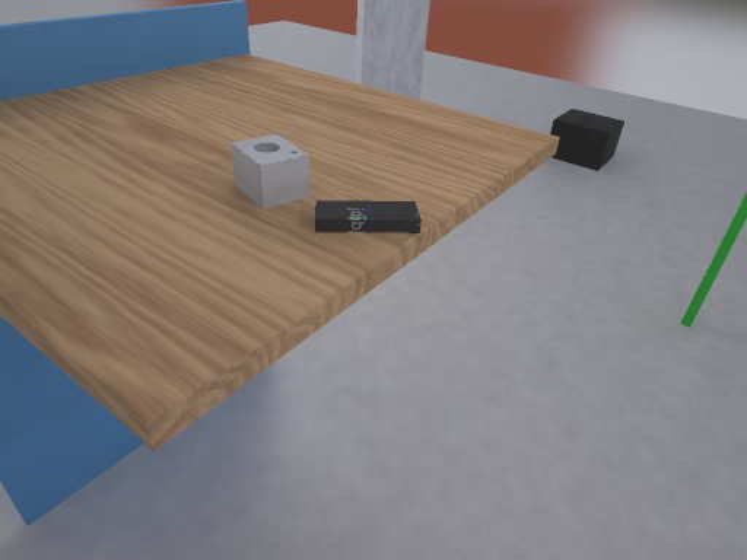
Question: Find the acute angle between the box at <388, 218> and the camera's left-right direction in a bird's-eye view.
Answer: 4 degrees

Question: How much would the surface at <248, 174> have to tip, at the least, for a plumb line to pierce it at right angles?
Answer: 90 degrees

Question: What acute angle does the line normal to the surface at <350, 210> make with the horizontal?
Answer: 90 degrees

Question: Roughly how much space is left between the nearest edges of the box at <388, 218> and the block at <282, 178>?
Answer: 3.7 cm

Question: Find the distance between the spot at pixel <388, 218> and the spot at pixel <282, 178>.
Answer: 12.7 cm

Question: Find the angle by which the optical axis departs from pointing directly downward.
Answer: 55 degrees

